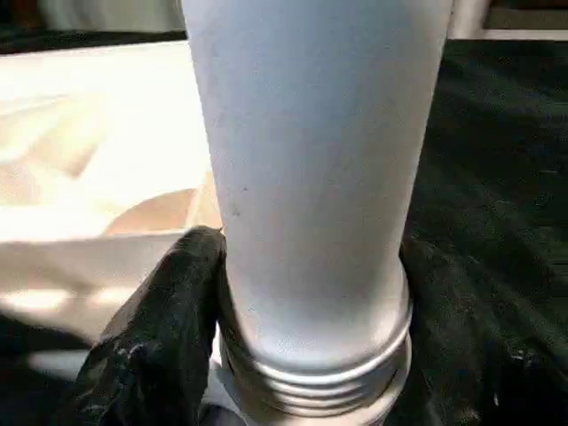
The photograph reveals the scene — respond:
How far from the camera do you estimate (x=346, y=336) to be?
0.242 ft

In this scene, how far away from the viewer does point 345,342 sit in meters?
0.074

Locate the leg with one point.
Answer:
(311, 177)

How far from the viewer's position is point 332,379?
73 mm

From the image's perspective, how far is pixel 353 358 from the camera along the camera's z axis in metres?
0.073

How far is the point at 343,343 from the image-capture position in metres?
0.074
